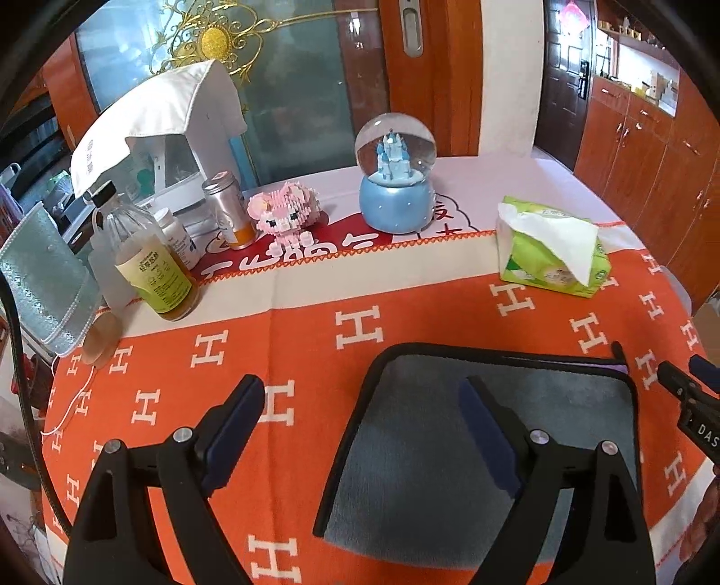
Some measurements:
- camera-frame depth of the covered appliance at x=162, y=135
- 24 cm
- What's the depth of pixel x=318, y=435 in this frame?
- 22 cm
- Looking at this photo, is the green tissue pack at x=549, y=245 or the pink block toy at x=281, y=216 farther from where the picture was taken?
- the pink block toy
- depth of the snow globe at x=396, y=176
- 31 cm
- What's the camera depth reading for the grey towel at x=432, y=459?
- 19 cm
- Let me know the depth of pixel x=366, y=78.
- 40 cm
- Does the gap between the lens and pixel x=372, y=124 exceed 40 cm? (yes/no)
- no
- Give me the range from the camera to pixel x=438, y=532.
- 15 cm
